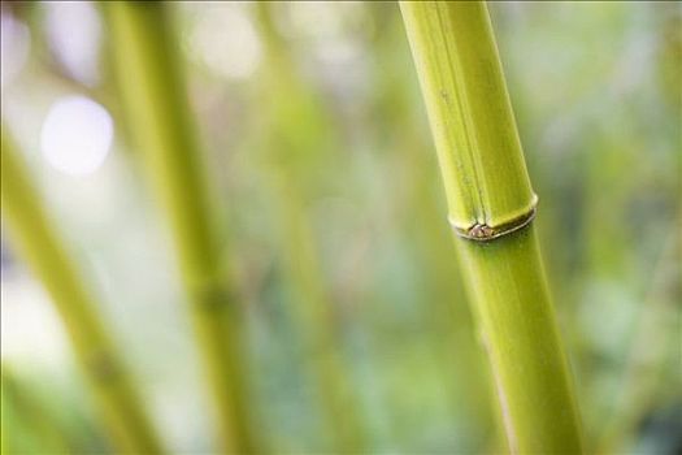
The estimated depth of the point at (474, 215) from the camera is 48.7 centimetres.
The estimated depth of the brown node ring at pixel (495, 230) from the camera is 48.6 centimetres.
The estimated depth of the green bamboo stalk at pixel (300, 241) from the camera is 85.0 centimetres.
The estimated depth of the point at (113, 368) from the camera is 68.2 centimetres.
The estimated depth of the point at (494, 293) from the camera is 49.8 centimetres.
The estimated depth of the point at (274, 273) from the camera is 121.5 centimetres.
